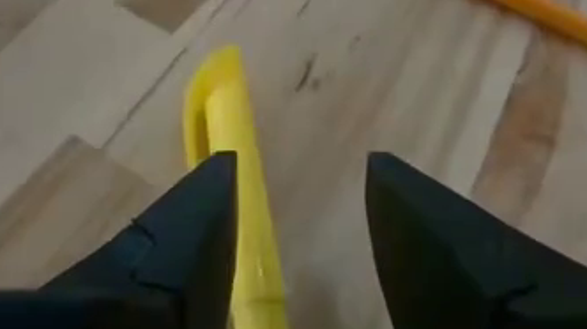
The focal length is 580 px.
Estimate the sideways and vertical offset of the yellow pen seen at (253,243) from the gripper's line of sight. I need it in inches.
0.4 to the left; 0.7 down

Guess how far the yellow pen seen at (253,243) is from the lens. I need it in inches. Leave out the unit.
4.7

